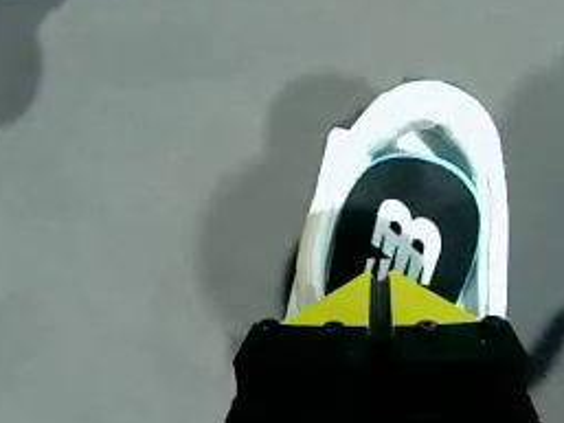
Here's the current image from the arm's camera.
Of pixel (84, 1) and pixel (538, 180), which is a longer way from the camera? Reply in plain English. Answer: My answer is pixel (84, 1).
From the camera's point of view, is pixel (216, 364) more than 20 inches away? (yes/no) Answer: no
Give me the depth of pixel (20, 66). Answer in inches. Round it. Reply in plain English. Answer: Depth: 12 inches.
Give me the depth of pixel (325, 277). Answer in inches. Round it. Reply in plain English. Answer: It's about 7 inches away.
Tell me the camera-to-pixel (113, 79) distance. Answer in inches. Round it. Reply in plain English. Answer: Looks like 11 inches.
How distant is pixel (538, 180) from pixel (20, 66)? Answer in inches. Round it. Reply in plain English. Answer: I'd say 14 inches.
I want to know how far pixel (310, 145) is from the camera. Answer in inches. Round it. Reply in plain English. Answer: Pixel (310, 145) sits about 10 inches away.
